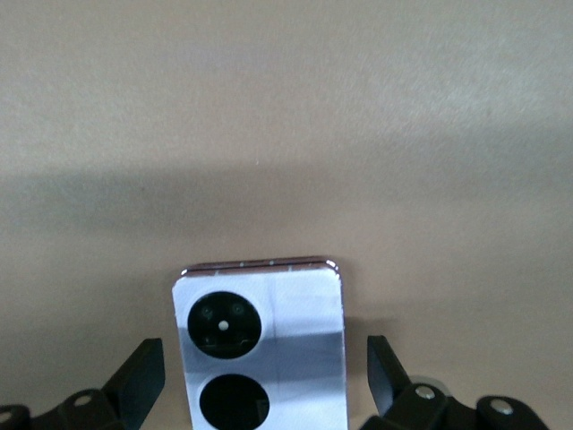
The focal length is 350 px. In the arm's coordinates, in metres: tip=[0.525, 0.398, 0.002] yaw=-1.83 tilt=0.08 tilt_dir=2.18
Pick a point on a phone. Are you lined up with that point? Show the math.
Phone: at (260, 355)
Going straight down, the gripper lands at: (265, 342)
Gap right in the image ≈ -0.001 m
Gap up in the image ≈ 0.003 m
Image right, in the arm's axes = (cos(yaw), sin(yaw)) = (cos(-1.83), sin(-1.83)) = (-0.256, -0.967)
Image up, in the arm's axes = (-sin(yaw), cos(yaw)) = (0.967, -0.256)
Move = gap right × image right + gap up × image up = -0.001 × (-0.256, -0.967) + 0.003 × (0.967, -0.256) = (0.003, 0.000) m
New position = tip + move = (0.525, 0.398) + (0.003, 0.000) = (0.528, 0.398) m
Length of the move = √(0.003² + 0.000²) = 0.003 m
Lined up (within 0.02 m)? 0.003 < 0.02, so yes
